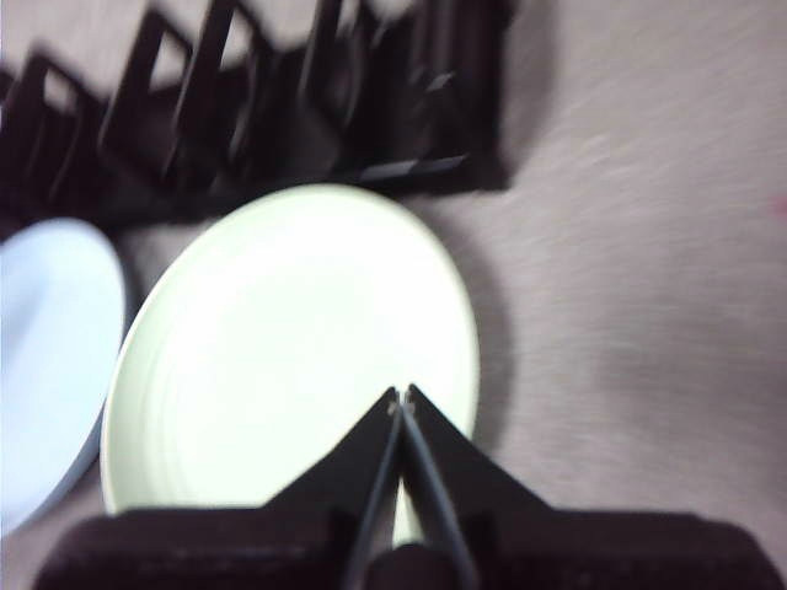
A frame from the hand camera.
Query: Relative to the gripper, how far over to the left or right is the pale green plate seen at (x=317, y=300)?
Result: 5 cm to the left
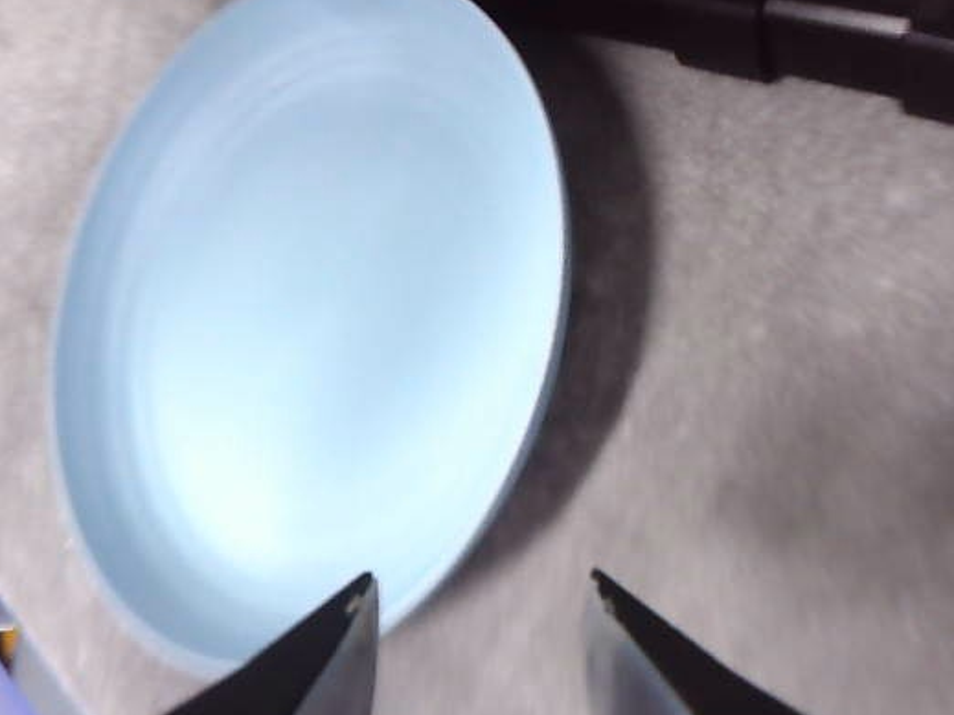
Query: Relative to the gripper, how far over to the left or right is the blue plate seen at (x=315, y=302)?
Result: 5 cm to the left
